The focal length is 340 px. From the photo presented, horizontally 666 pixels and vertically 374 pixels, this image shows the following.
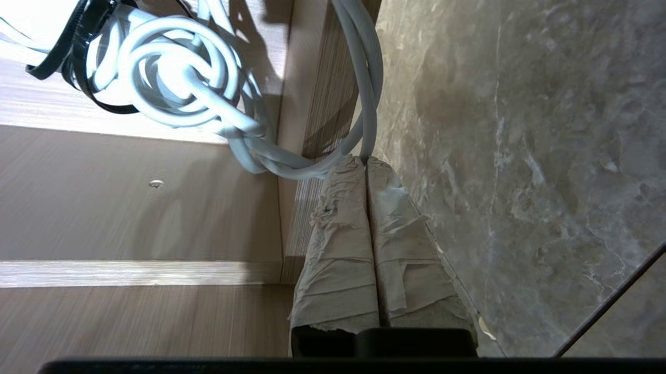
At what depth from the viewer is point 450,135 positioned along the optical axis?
0.849 feet

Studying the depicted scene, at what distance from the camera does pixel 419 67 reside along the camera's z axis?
311 mm

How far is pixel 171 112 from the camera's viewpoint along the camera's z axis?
0.14m

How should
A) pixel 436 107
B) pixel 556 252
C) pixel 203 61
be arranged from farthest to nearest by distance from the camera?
pixel 436 107, pixel 556 252, pixel 203 61

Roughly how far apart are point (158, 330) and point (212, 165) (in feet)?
0.40

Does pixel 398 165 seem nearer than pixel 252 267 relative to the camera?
No

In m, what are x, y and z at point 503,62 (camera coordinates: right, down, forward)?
(0.104, -0.077, 0.207)

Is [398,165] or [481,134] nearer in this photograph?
[481,134]

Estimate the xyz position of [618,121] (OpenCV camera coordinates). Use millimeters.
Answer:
(119, -28, 140)

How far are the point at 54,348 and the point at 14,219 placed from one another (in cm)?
7.6

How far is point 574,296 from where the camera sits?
0.504 ft

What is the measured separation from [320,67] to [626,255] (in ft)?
0.47

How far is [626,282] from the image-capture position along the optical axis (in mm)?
134

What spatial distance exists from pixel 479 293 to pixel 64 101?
31.4cm

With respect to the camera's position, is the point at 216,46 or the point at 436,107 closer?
the point at 216,46

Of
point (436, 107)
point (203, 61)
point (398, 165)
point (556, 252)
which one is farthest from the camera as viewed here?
point (398, 165)

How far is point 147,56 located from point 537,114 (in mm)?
191

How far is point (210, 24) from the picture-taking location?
0.15 metres

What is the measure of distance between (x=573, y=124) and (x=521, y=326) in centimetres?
11.0

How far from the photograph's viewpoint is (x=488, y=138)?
217 millimetres

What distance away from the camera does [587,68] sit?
155 mm

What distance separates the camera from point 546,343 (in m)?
0.17

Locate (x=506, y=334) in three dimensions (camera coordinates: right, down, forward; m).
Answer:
(0.098, 0.086, 0.192)
